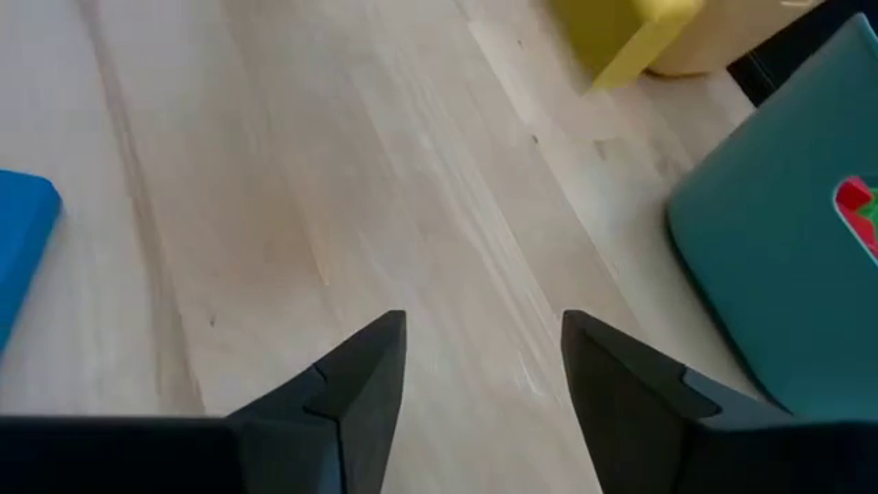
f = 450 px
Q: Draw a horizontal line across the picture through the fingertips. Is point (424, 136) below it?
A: no
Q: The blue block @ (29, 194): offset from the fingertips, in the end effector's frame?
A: 0.125 metres left, 0.027 metres up and 0.024 metres forward
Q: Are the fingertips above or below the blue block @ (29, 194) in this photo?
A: below
